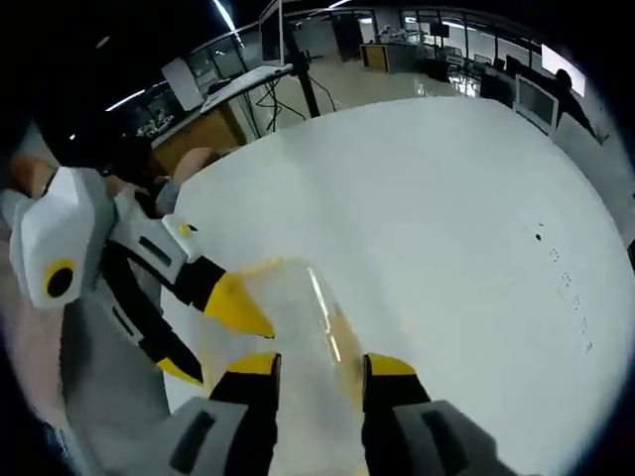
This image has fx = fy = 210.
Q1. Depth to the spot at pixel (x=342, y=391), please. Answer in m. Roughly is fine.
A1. 0.17 m

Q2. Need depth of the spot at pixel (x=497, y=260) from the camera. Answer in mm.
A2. 186 mm

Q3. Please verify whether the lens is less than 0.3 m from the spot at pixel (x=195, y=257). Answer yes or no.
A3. Yes

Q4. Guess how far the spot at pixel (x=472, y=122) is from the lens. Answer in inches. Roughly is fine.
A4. 13 in

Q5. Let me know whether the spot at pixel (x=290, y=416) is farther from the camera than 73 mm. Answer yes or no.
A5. Yes

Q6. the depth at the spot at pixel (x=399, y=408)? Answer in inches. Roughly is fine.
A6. 2 in

